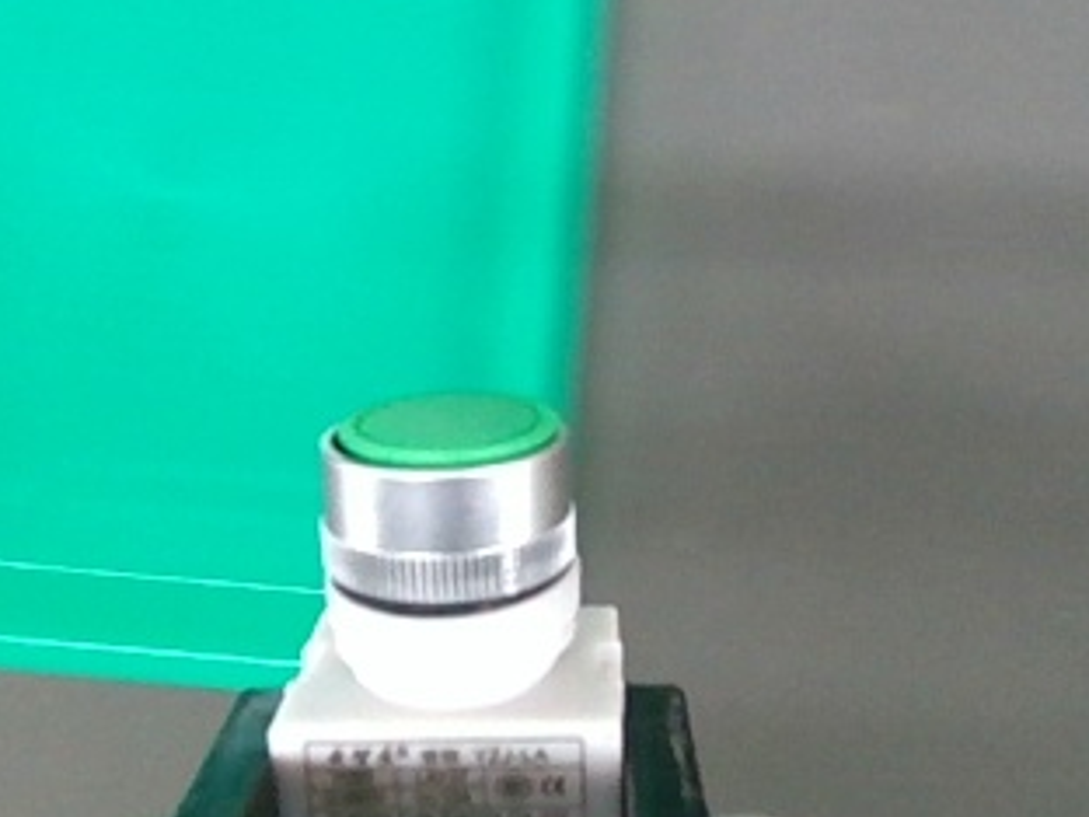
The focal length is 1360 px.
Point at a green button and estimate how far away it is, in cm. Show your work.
Position in the image: (441, 434)
Opposite edges: (336, 431), (560, 431)
Size in the image = 560 - 336 = 224 px
Real size ~ 2.5 cm
Depth = focal length * real size / size in the image = 1360 * 2.5 / 224 = 15.2 cm
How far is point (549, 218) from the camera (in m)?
0.402
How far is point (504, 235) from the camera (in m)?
0.413
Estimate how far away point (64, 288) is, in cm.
44.4
